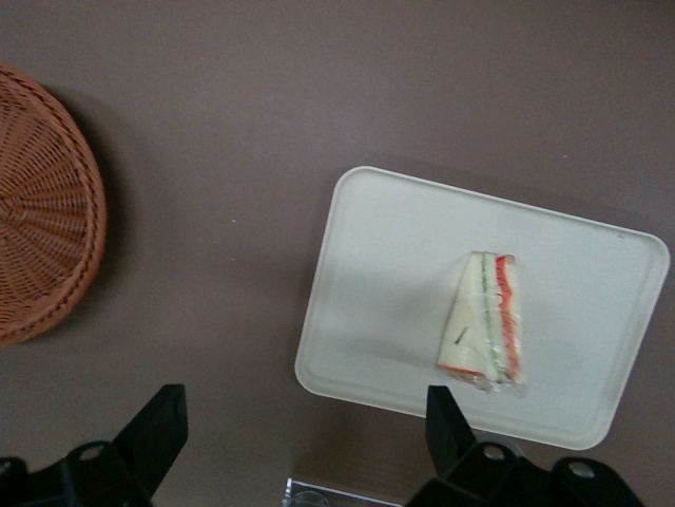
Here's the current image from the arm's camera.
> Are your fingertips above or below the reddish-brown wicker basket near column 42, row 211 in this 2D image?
Below.
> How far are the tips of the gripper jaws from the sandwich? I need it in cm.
34.1 cm.
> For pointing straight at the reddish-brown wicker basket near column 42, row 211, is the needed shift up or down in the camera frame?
Up.
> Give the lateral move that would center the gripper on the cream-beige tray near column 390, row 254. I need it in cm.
Right 7.0 cm.
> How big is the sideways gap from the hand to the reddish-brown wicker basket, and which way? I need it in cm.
Left 31.0 cm.
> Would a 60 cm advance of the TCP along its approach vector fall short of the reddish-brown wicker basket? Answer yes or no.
No.
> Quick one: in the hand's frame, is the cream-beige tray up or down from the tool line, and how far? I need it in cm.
Up 0.8 cm.
